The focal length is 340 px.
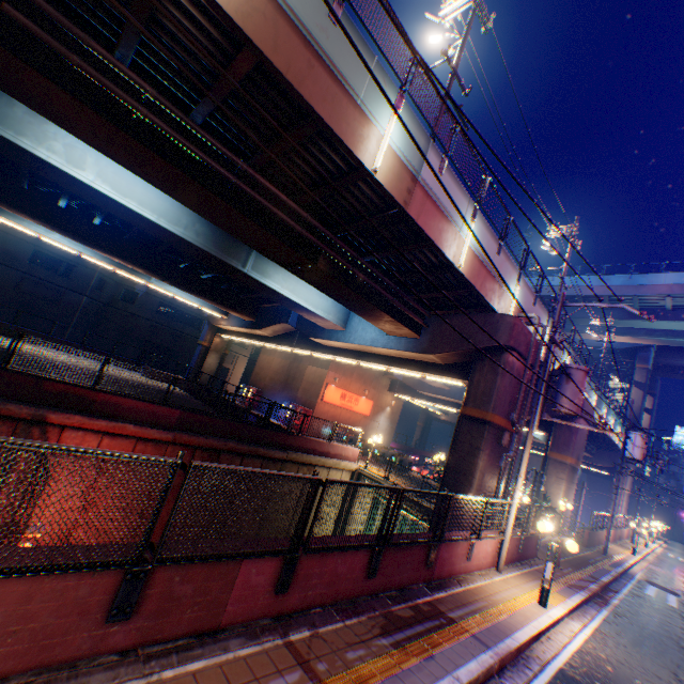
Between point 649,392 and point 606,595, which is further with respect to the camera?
point 649,392

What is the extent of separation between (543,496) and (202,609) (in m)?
23.7

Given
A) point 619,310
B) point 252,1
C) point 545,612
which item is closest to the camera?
point 252,1

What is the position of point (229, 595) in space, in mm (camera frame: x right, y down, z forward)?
(-1576, 3549, 4781)

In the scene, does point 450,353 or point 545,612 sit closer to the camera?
point 545,612

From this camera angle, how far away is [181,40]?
7.12m

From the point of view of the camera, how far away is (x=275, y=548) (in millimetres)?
5016

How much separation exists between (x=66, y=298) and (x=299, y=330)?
29.9 m

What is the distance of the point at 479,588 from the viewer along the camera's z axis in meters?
9.29

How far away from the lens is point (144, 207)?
13203 mm

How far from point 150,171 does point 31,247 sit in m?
36.6

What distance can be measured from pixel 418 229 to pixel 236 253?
895cm

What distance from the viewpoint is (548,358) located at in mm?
12188

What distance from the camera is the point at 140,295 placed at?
42.0 meters

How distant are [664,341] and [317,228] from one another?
164ft

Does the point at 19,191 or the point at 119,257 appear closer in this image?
the point at 19,191

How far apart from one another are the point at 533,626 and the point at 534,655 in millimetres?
975

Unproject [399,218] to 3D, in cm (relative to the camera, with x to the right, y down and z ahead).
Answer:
(185, -400, 1109)

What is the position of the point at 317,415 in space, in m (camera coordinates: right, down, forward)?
(-2.13, 6.48, 30.25)

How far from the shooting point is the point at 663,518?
208ft

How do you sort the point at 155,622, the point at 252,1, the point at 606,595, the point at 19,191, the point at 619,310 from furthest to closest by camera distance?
1. the point at 619,310
2. the point at 19,191
3. the point at 606,595
4. the point at 252,1
5. the point at 155,622

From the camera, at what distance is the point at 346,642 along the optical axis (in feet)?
17.6

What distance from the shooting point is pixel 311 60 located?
7.37m
